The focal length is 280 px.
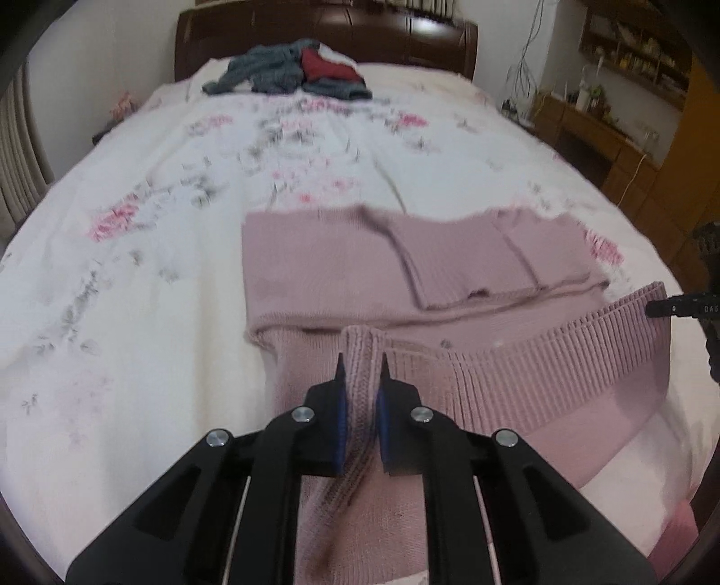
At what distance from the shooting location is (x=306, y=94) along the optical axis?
0.731 metres

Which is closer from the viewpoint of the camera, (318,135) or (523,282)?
(523,282)

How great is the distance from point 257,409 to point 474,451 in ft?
0.517

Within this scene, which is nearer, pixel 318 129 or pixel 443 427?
pixel 443 427

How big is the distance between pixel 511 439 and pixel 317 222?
0.999 ft

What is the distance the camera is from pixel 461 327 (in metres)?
0.251

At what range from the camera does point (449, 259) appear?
0.304 meters

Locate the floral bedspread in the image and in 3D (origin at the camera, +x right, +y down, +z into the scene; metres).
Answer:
(135, 292), at (-0.228, -0.003, 0.209)

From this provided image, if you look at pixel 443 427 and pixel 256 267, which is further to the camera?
pixel 256 267

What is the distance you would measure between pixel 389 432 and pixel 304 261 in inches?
8.86

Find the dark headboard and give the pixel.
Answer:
[427, 40]

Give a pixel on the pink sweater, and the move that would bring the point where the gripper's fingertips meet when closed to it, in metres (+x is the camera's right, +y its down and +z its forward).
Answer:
(324, 270), offset (-0.037, -0.060, 0.144)

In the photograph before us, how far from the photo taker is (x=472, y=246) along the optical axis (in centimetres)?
33.0

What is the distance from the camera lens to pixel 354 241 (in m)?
0.310

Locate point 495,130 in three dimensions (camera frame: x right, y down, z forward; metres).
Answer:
(0.444, -0.550, 0.721)

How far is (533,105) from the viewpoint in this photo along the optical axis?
4.970 feet

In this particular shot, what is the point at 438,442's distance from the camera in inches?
2.63

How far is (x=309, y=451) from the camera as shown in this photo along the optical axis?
70 millimetres

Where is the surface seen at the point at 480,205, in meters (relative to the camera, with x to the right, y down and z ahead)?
(0.193, -0.147, 0.404)
